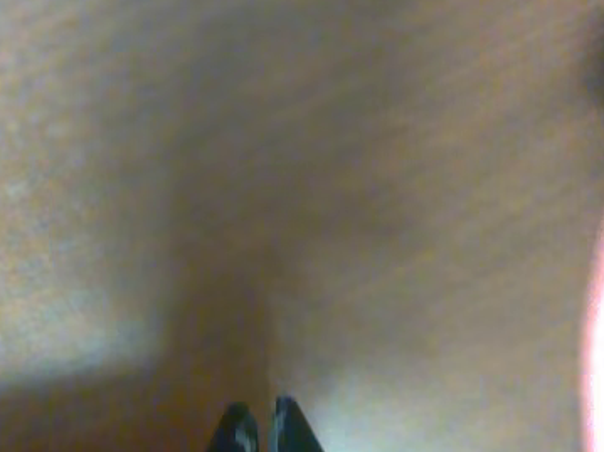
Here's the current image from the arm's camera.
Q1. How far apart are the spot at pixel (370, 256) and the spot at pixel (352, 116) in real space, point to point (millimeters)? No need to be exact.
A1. about 33 millimeters

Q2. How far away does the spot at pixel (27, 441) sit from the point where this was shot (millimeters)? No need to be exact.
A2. about 125 millimeters

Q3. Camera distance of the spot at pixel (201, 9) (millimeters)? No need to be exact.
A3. about 129 millimeters

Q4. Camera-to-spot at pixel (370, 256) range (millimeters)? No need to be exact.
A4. about 131 millimeters

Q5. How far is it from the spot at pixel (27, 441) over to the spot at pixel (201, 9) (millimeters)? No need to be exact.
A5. about 112 millimeters

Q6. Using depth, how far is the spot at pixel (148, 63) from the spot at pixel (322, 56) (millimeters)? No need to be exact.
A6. about 41 millimeters

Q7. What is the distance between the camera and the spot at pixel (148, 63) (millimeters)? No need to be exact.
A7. about 128 millimeters

